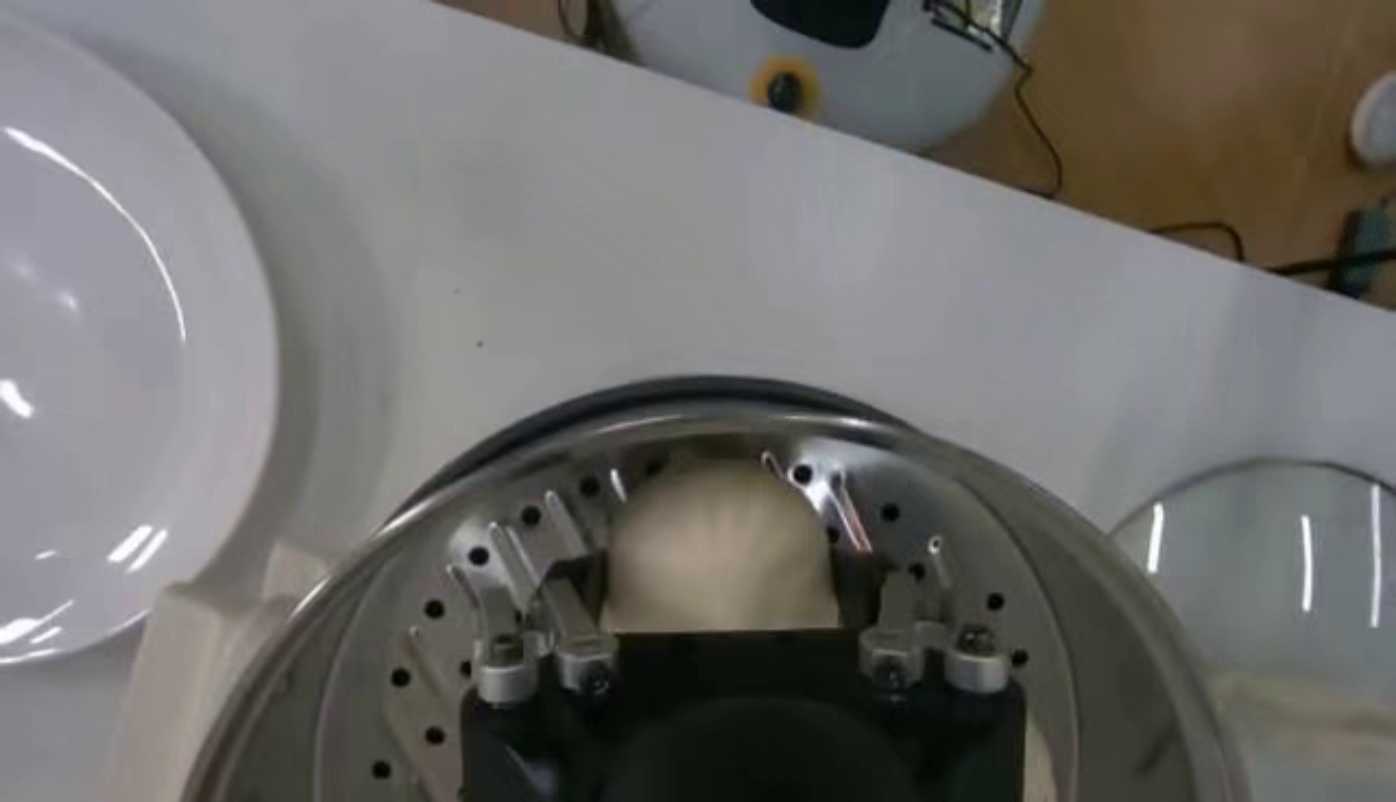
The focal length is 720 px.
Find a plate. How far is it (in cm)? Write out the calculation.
Position in the image: (138, 327)
Opposite edges: (138, 90), (138, 617)
Size in pixels = 617 − 90 = 527 px
Physical size ≈ 25.7 cm
Depth = focal length × physical size / size in pixels = 720 × 25.7 / 527 = 35.1 cm
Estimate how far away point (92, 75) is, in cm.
32.5
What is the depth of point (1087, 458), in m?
0.410
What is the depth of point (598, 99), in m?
0.366
